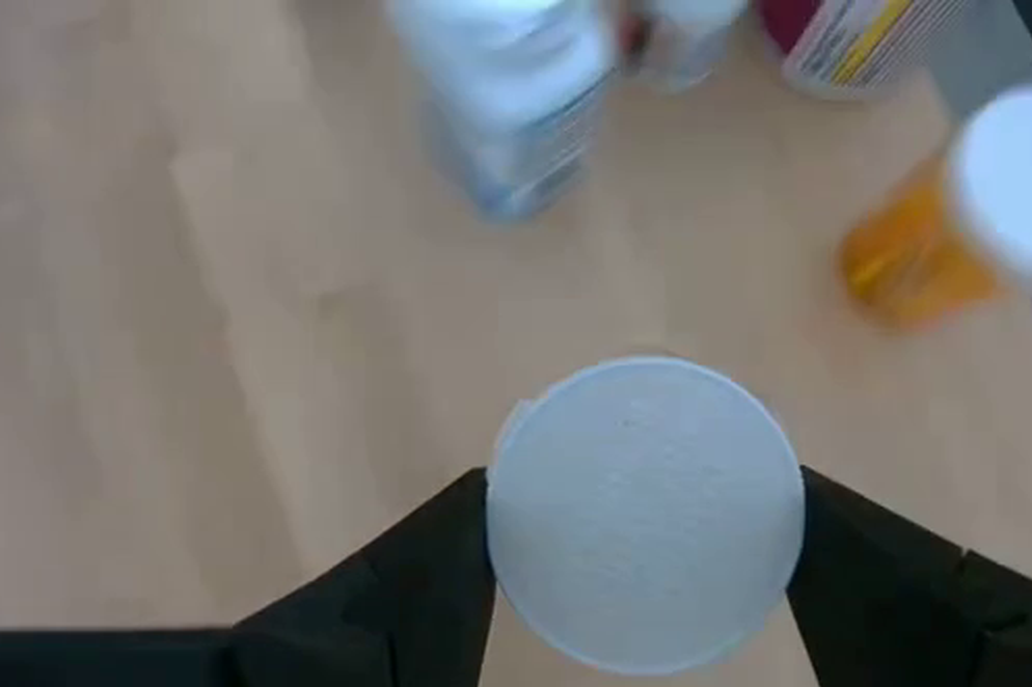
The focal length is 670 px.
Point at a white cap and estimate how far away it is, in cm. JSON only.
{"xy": [644, 497], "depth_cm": 8.7}
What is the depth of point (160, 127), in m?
0.351
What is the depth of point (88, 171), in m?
0.345
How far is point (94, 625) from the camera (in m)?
0.313
